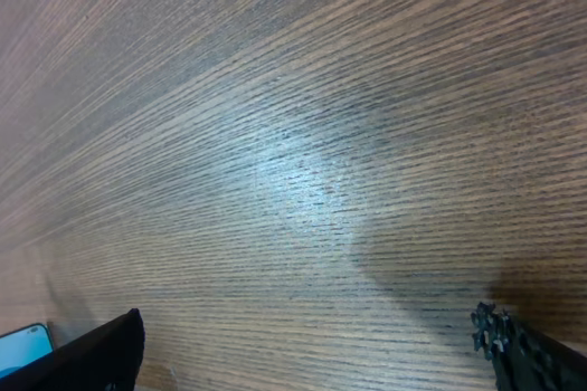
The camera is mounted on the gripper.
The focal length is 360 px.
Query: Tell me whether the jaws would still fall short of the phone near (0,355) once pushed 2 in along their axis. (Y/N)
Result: Y.
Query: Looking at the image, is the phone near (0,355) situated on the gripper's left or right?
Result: Left.
